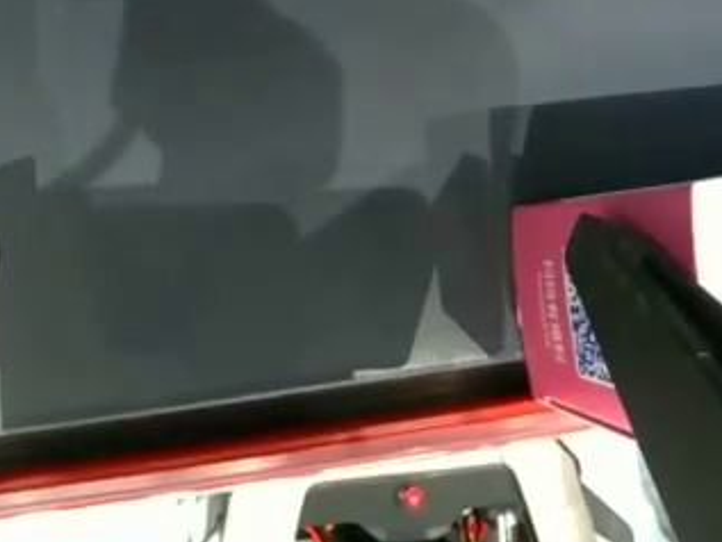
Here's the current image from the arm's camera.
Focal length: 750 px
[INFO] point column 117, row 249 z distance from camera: 0.16 meters
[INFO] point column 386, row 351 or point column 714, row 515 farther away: point column 386, row 351
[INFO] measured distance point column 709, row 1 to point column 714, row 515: 0.13 meters
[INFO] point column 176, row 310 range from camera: 0.16 meters
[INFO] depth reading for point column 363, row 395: 0.17 meters
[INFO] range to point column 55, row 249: 0.15 meters
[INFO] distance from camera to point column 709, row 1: 0.18 meters
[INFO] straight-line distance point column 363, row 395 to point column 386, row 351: 0.01 meters
